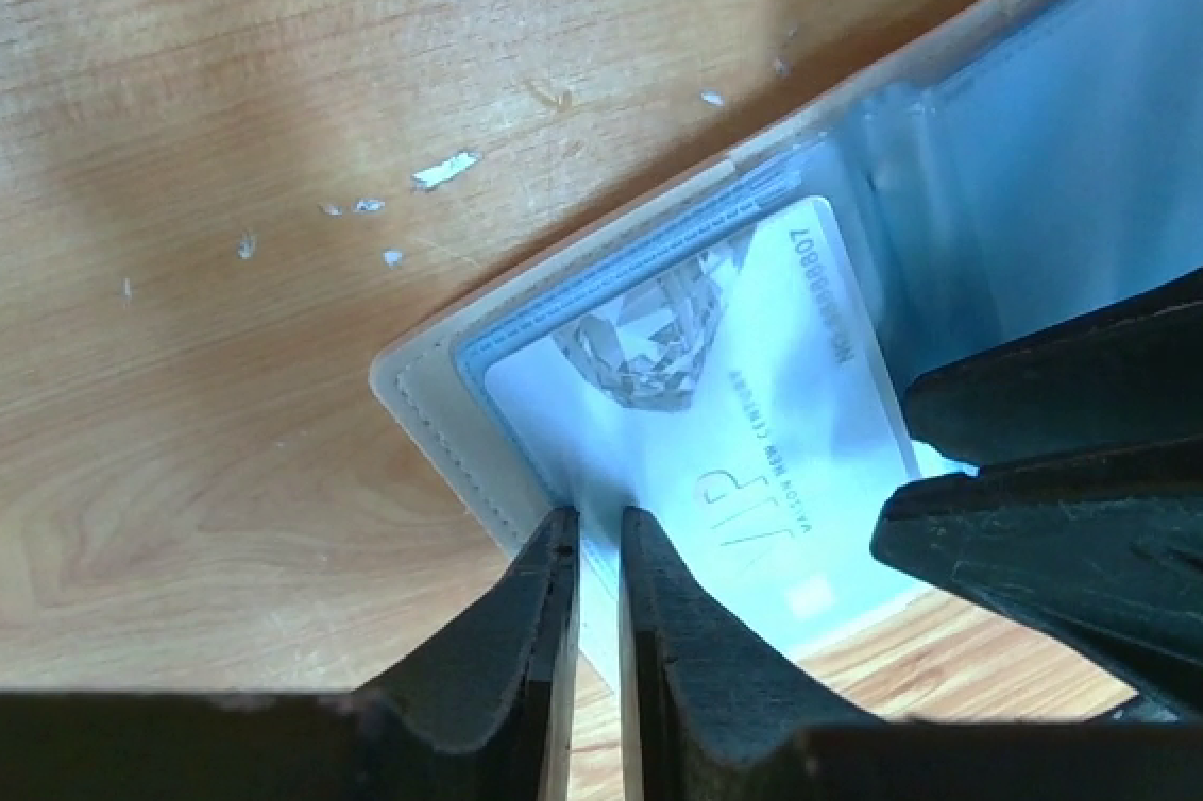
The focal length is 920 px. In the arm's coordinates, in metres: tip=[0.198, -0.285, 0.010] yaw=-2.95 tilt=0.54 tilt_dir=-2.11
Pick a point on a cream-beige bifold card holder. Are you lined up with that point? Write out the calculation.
Cream-beige bifold card holder: pixel (1048, 160)
Going straight down, the gripper lands at: (585, 505)
Gap right in the image ≈ 0.073 m
Gap up in the image ≈ 0.054 m
Image right, in the arm's axes = (cos(yaw), sin(yaw)) = (cos(-2.95), sin(-2.95)) = (-0.982, -0.190)
Image up, in the arm's axes = (-sin(yaw), cos(yaw)) = (0.190, -0.982)
Move = gap right × image right + gap up × image up = 0.073 × (-0.982, -0.190) + 0.054 × (0.190, -0.982) = (-0.061, -0.067) m
Target = tip + move = (0.198, -0.285) + (-0.061, -0.067) = (0.137, -0.352) m
Distance to move = √((-0.061)² + (-0.067)²) = 0.091 m
Lined up (within 0.02 m)? 0.091 ≥ 0.02, so no
